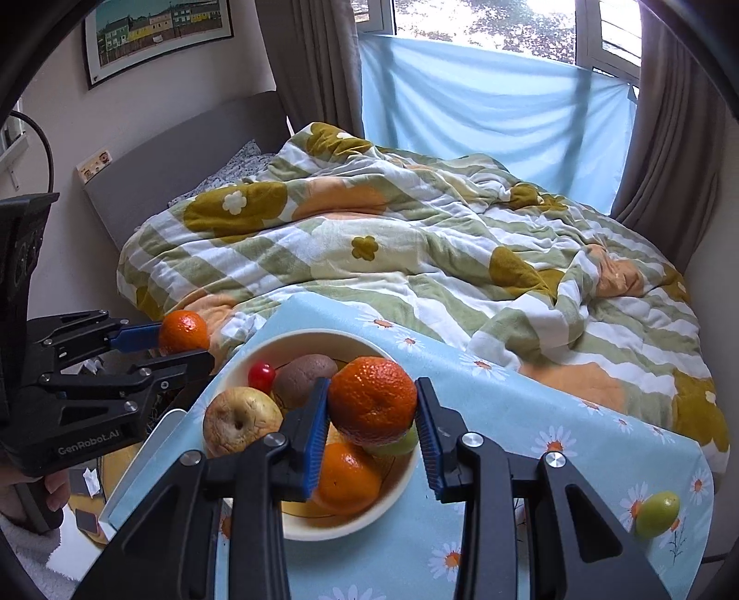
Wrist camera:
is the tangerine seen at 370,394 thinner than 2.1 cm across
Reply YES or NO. NO
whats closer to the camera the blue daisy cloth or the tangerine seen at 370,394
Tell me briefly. Going with the tangerine.
